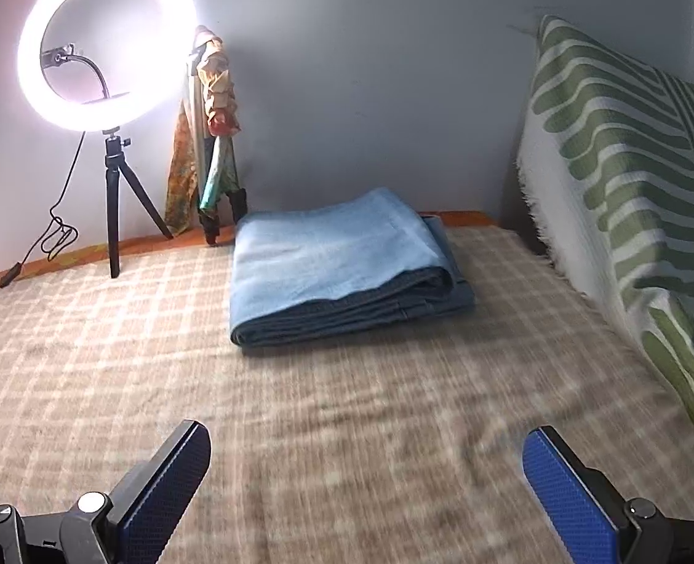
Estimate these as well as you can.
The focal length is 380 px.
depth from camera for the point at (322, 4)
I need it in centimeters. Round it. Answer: approx. 45 cm
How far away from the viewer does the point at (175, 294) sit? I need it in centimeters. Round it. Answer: approx. 44 cm
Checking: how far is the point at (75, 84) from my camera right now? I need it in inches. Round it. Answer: approx. 15 in
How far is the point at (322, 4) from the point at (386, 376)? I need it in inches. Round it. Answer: approx. 21 in
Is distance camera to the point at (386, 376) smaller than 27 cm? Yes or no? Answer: no
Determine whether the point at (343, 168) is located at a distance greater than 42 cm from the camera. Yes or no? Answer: yes
